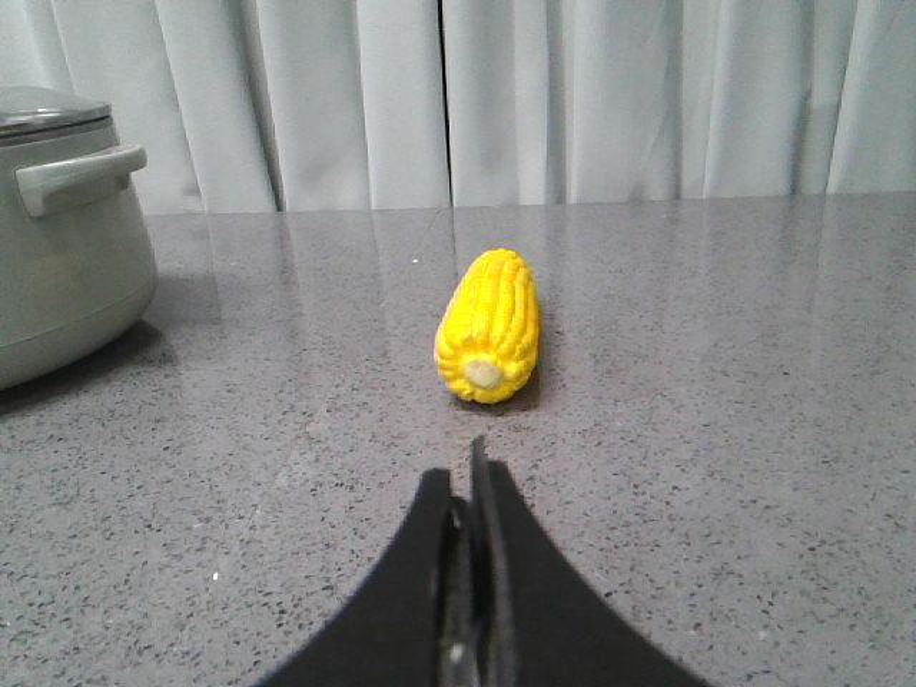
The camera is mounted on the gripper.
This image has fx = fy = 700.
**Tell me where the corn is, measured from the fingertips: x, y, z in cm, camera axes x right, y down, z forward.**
(1.5, -3.3, 22.1)

